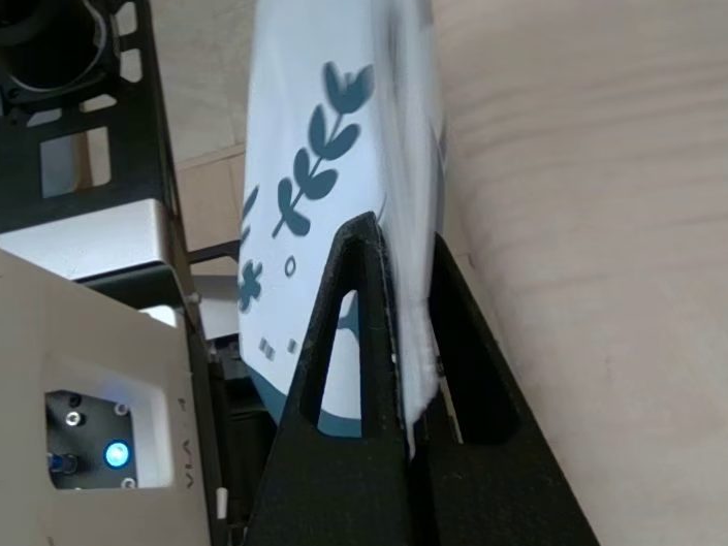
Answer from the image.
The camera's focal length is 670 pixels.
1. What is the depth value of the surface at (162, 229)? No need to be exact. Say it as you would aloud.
fifty centimetres
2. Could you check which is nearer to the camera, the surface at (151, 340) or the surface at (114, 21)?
the surface at (151, 340)
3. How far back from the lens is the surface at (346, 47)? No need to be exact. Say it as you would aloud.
fifteen centimetres
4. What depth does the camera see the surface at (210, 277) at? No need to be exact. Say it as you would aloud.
ninety centimetres
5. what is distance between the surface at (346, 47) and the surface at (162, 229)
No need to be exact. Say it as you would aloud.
thirty-eight centimetres
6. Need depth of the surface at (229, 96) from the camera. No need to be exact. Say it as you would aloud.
one hundred twenty-eight centimetres
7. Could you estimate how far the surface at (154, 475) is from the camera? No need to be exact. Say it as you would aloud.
forty-two centimetres
